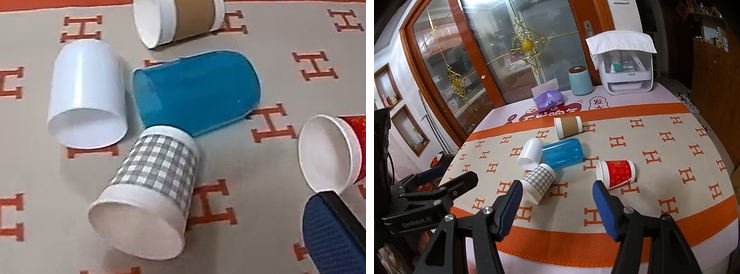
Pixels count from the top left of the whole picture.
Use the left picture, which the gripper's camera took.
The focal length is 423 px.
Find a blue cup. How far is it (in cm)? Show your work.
Pixel: (196, 92)
Opposite edges: (188, 56), (206, 134)
Span in the image = √((206 - 188)² + (134 - 56)²) = 80 px
Actual span ≈ 6.9 cm
Distance from the camera = focal length × actual span / span in the image = 423 × 6.9 / 80 = 36.5 cm
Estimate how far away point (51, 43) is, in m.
0.46
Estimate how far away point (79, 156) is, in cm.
36.3
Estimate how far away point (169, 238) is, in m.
0.27
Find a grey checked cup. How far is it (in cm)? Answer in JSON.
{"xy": [148, 194], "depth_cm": 26.7}
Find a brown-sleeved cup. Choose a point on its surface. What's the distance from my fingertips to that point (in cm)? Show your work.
Where the fingertips would meet: pixel (120, 185), depth ≈ 13.1 cm
Brown-sleeved cup: pixel (177, 13), depth ≈ 41.8 cm
Ahead = object depth - fingertip depth = 41.8 - 13.1 = 28.7 cm
Right of the fingertips ≈ 5.6 cm
Down from the fingertips ≈ -9.8 cm
Straight-line distance = √(ahead² + right² + down²) = √(28.7² + 5.6² + (-9.8)²) = 30.8 cm
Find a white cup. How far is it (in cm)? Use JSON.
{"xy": [88, 93], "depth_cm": 33.9}
